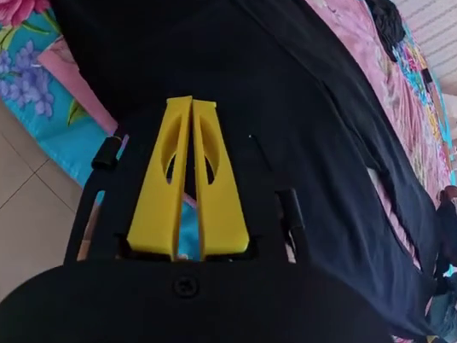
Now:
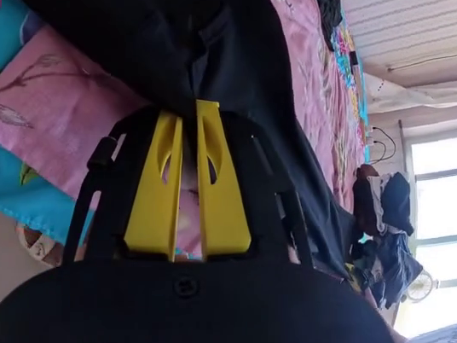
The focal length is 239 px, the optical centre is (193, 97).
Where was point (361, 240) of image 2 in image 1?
[446, 273]
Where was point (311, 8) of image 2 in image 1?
[362, 17]
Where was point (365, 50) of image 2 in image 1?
[440, 69]
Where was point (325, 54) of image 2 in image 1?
[387, 63]
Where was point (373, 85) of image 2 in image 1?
[454, 106]
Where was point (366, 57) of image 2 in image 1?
[442, 77]
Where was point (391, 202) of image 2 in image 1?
out of view
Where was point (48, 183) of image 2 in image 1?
[90, 122]
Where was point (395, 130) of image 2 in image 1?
out of view
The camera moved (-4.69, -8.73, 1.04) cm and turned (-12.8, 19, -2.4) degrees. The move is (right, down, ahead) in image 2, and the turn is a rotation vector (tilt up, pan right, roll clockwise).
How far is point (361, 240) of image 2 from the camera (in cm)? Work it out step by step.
In image 1: (446, 273)
Lens distortion: too large to triangulate
Estimated depth ≈ 79.0 cm
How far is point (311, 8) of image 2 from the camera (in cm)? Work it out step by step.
In image 1: (362, 17)
Lens distortion: too large to triangulate
Estimated depth ≈ 62.0 cm
